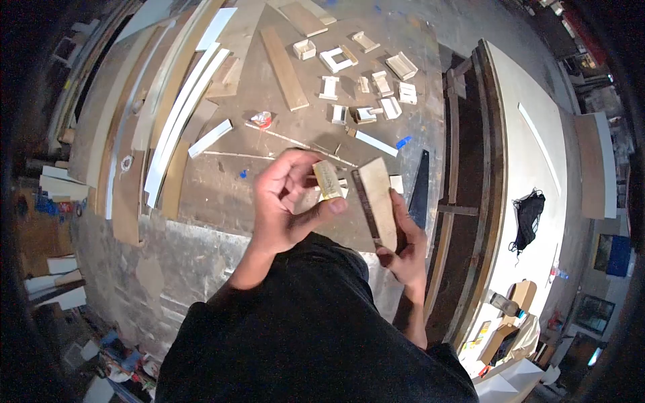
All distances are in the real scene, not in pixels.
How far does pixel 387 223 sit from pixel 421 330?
26.3cm

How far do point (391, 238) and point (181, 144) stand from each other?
0.741 m

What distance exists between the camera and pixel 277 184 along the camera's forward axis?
225 millimetres

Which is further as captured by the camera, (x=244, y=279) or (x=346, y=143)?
(x=346, y=143)

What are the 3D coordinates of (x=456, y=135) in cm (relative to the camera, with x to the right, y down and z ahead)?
(96.7, -49.1, 128.4)

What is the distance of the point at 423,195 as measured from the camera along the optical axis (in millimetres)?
690

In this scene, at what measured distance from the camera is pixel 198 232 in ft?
4.152

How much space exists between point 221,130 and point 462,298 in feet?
4.679

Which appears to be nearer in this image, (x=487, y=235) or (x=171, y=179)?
(x=171, y=179)

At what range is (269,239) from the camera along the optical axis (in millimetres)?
223

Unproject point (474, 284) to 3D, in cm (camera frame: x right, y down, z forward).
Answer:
(78.0, 44.1, 82.6)

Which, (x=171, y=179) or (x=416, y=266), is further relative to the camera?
(x=171, y=179)

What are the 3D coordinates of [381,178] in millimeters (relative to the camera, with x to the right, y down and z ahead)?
(77, -31, 285)

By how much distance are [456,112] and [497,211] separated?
0.875m

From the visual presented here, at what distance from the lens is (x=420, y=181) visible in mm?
686

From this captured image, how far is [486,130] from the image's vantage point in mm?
899

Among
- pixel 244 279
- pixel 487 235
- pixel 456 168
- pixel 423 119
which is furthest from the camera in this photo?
pixel 456 168

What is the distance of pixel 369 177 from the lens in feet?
0.858

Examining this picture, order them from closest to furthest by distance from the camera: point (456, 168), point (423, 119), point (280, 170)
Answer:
point (280, 170), point (423, 119), point (456, 168)

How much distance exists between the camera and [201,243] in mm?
1282

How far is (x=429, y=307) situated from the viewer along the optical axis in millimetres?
1283

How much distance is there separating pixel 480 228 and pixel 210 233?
66.68 inches

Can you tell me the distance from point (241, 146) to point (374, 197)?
0.555 m
